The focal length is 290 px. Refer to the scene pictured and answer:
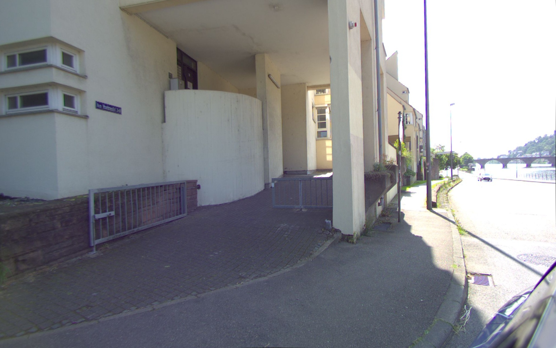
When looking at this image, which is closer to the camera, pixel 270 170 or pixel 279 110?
pixel 270 170

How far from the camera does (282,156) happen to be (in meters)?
11.8

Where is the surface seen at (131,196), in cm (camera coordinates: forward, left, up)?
(535, 266, -46)

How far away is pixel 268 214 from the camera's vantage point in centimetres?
671

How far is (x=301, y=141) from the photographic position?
13.3m

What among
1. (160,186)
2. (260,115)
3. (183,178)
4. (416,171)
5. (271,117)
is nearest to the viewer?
(160,186)

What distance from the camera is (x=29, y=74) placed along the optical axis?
514 centimetres

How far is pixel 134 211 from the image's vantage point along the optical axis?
548cm

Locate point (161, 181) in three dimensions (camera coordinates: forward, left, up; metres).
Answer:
(6.46, 2.54, -0.23)

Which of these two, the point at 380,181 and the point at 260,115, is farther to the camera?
the point at 260,115

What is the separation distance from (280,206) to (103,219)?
372cm

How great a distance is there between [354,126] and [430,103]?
7.35 meters

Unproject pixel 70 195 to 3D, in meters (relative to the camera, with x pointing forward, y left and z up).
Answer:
(5.25, 3.73, -0.44)

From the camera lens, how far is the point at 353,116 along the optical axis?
224 inches

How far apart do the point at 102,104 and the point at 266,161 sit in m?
5.07

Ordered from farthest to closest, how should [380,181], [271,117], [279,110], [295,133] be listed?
[295,133]
[279,110]
[271,117]
[380,181]

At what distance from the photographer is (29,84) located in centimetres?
515

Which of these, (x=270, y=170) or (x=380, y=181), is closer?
(x=380, y=181)

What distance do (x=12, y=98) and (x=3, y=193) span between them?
259 centimetres

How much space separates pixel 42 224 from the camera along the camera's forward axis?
379 centimetres

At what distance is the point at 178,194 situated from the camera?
6.96 m

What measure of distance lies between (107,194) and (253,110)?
16.9ft

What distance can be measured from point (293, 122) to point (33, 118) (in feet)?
32.2
